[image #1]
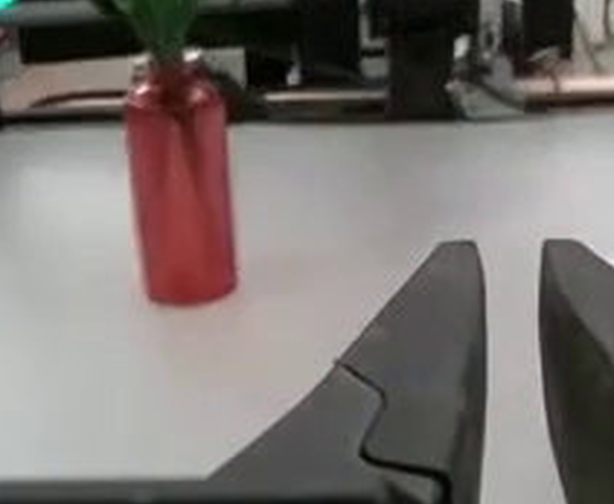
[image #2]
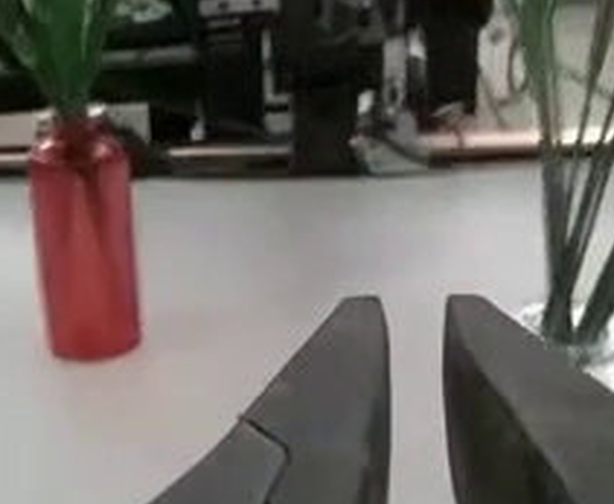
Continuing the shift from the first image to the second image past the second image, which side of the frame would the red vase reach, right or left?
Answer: Left
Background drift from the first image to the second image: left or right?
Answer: Left
